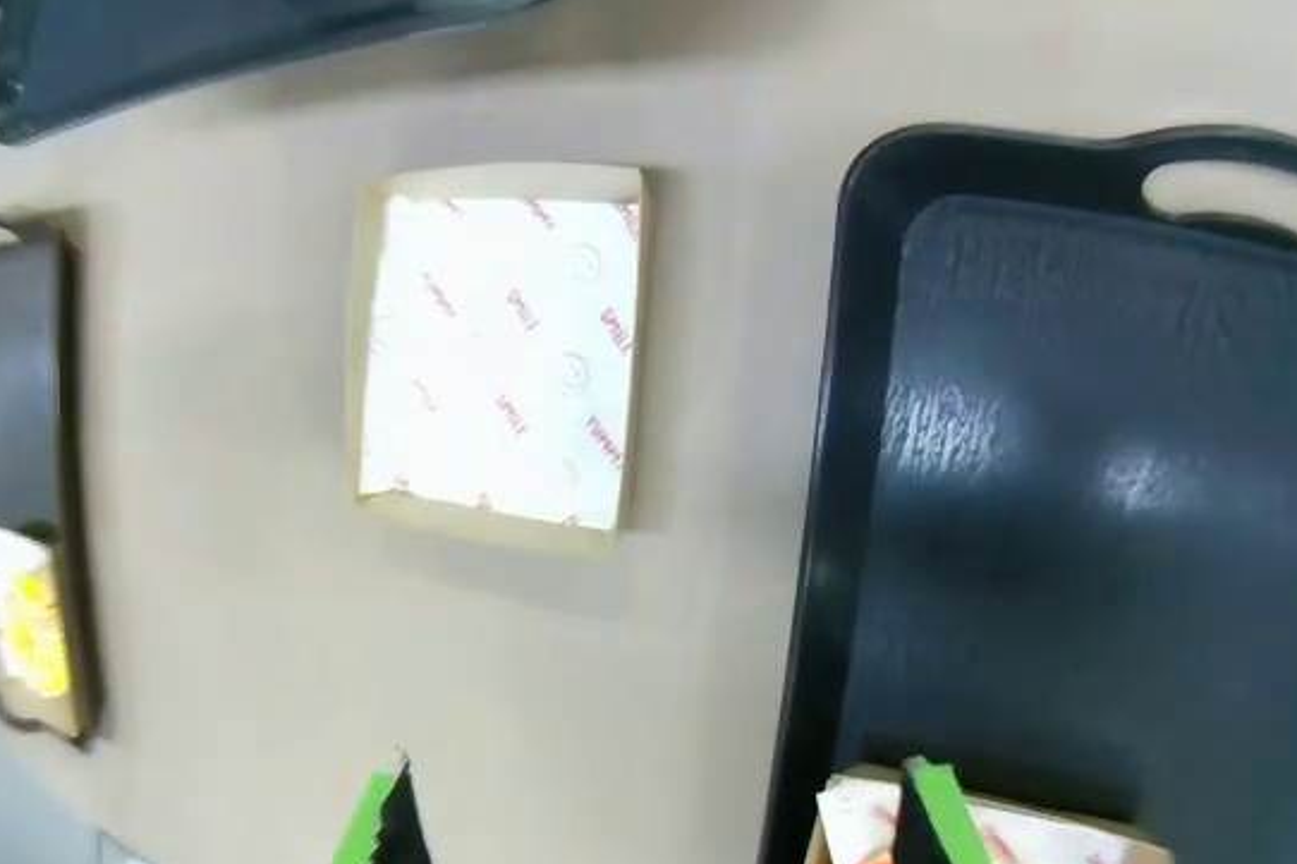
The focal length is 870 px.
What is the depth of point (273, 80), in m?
0.37
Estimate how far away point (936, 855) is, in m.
0.11
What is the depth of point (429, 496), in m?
0.38
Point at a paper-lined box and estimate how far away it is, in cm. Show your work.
Location: (498, 278)
Edges: (483, 536), (505, 166)
Apparent size = √((505 − 483)² + (536 − 166)²) = 371 px
Physical size ≈ 15.7 cm
Distance from the camera = focal length × physical size / apparent size = 870 × 15.7 / 371 = 36.8 cm
